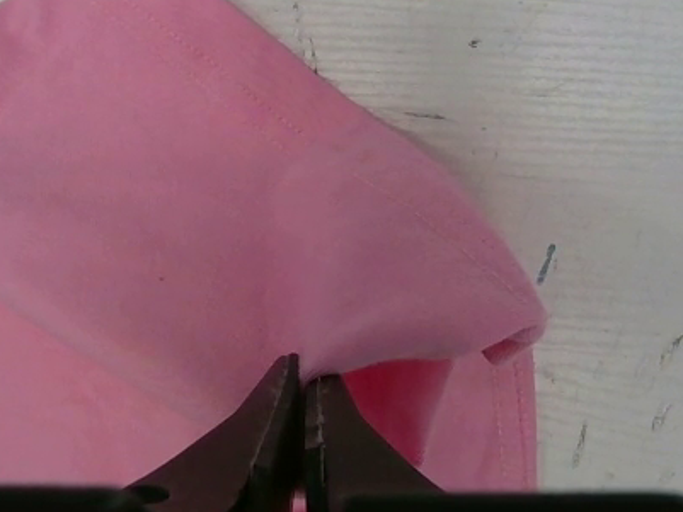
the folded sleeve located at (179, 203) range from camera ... 20.0 cm
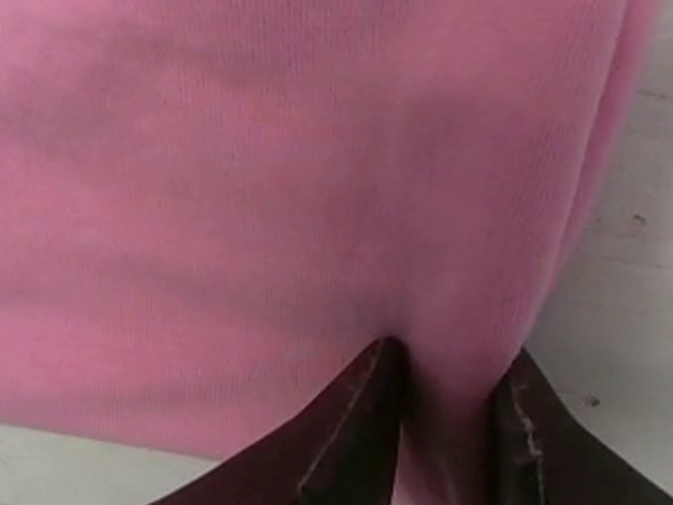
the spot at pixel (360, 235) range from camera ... 13.8 cm
